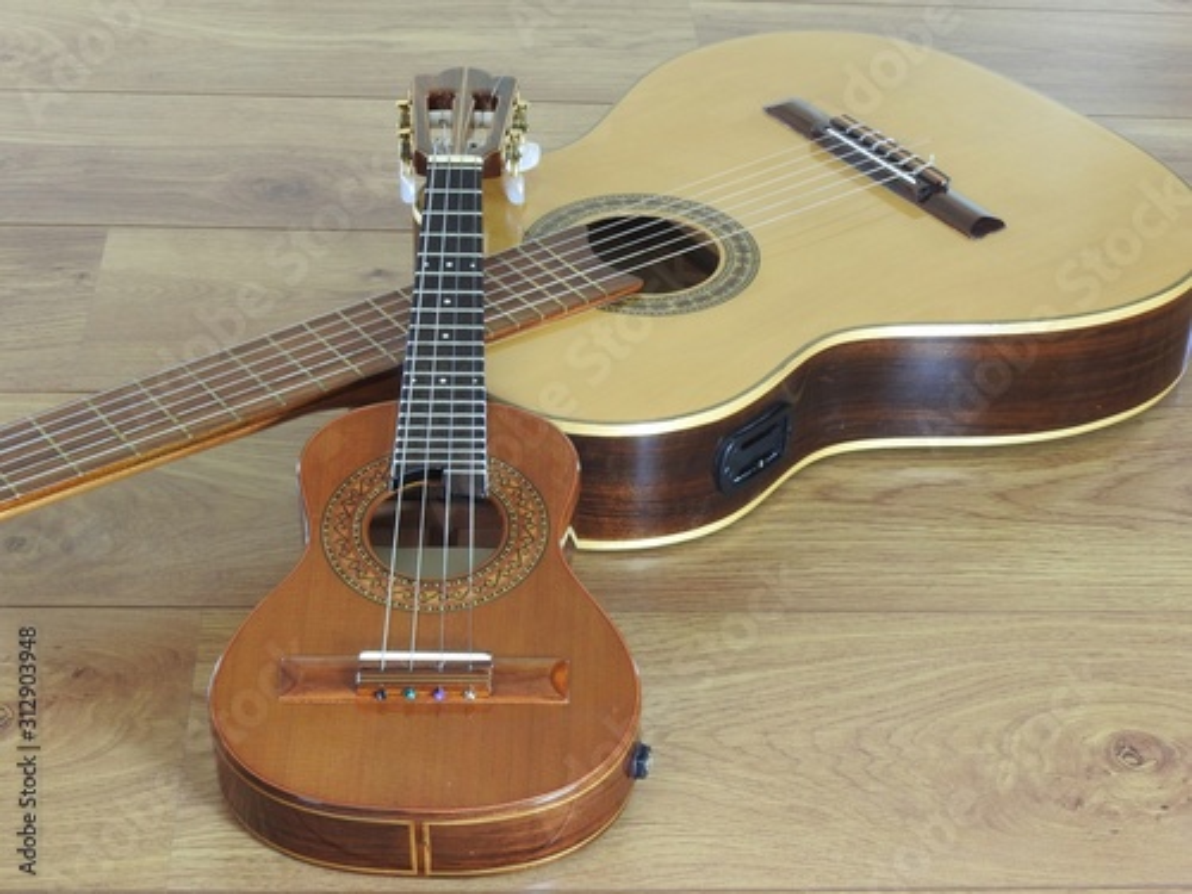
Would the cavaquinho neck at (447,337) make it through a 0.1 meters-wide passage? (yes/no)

yes

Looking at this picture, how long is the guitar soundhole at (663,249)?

0.14 meters

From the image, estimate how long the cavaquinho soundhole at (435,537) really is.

0.12 meters

